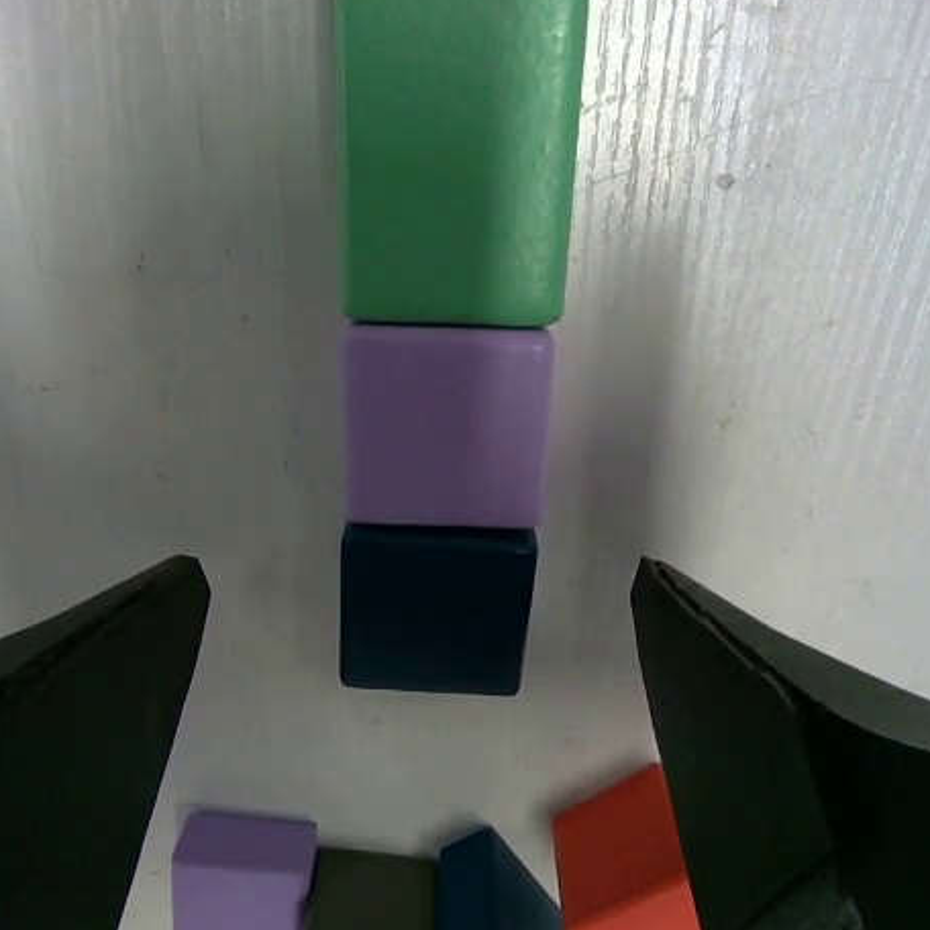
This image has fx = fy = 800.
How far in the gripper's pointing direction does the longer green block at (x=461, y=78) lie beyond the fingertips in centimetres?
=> 1.6 cm
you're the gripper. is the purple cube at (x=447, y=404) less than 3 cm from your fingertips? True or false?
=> False
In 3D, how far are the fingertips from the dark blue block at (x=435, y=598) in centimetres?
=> 2.6 cm
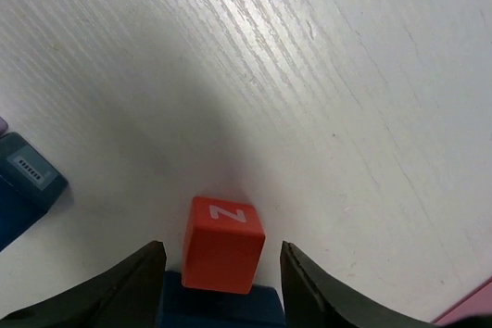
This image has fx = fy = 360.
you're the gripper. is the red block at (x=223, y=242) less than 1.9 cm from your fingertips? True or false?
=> True
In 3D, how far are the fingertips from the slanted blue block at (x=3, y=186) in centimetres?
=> 8.2 cm
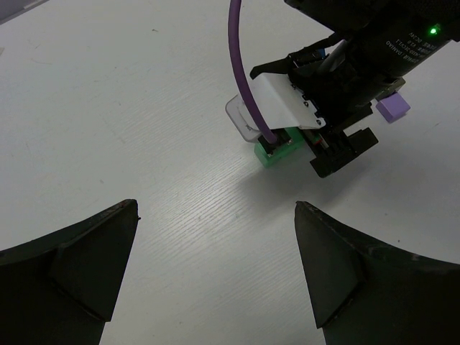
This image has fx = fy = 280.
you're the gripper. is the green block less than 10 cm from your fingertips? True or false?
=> False
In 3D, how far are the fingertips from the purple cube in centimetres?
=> 34.5 cm
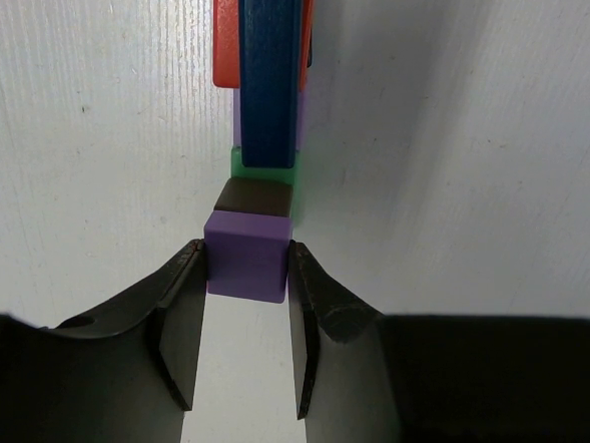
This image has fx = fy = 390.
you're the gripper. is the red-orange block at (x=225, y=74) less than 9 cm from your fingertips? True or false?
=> True
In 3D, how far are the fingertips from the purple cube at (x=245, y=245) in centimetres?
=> 1.4 cm
